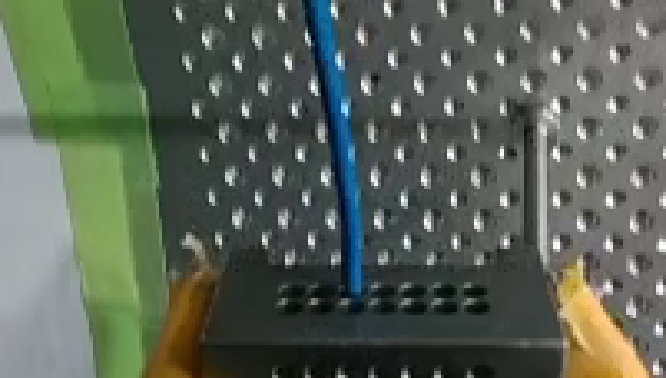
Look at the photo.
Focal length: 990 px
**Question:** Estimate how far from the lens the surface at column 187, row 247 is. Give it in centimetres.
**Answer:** 42.7 centimetres

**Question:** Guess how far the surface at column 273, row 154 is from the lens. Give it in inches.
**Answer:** 15.6 inches

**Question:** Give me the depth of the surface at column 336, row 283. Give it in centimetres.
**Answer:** 12.5 centimetres

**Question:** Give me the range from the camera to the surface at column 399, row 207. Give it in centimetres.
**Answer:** 39.8 centimetres

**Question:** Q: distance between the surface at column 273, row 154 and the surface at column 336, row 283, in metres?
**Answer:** 0.275 metres

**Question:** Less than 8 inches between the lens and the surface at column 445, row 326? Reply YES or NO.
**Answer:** YES

